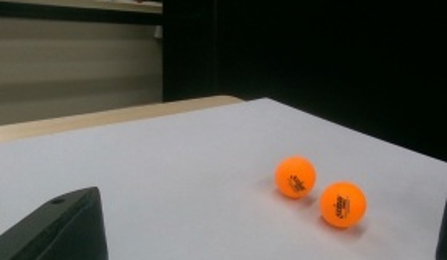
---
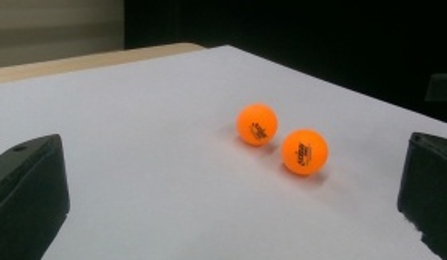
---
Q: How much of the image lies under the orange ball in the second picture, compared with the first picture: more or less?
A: more
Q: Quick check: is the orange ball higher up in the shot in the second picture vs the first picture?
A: yes
